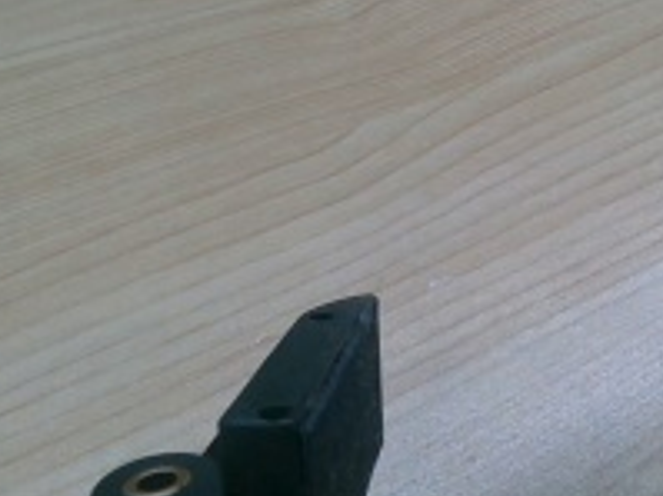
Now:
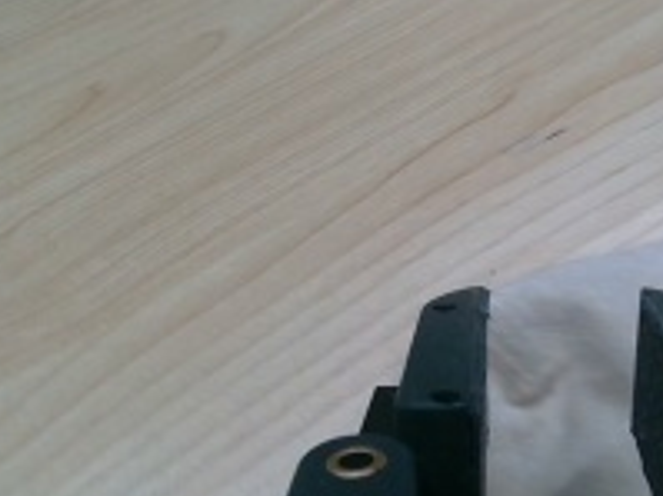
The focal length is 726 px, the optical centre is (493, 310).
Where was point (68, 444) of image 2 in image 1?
[451, 164]
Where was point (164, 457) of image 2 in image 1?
[540, 182]
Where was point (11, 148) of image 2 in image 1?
out of view
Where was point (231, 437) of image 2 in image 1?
[598, 175]
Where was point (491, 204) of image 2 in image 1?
out of view
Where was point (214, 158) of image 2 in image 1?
out of view
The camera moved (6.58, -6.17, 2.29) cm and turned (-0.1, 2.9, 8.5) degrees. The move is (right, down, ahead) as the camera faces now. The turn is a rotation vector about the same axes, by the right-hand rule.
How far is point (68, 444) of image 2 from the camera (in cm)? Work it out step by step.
Same point in image 1: (451, 164)
Lens distortion: small
Corrected for the turn = (451, 164) rotated by (0.1, -2.9, -8.5) degrees = (393, 173)
Shift in x = 393 - 68 = 325 px
Pixels from centre = 393 - 493 = -100 px
Depth = (focal length * move right - pixels from centre * move ahead) / shift = (726 * 6.58 - (-100) * 2.29) / 325 = (4777.08 - (-229)) / 325 = 5006.08 / 325 = 15.4 cm
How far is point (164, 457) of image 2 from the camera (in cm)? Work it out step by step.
Same point in image 1: (540, 182)
Lens distortion: small
Corrected for the turn = (540, 182) rotated by (0.1, -2.9, -8.5) degrees = (484, 178)
Shift in x = 484 - 164 = 320 px
Pixels from centre = 484 - 493 = -9 px
Depth = (focal length * move right - pixels from centre * move ahead) / shift = (726 * 6.58 - (-9) * 2.29) / 320 = (4777.08 - (-20.61)) / 320 = 4797.69 / 320 = 15.0 cm
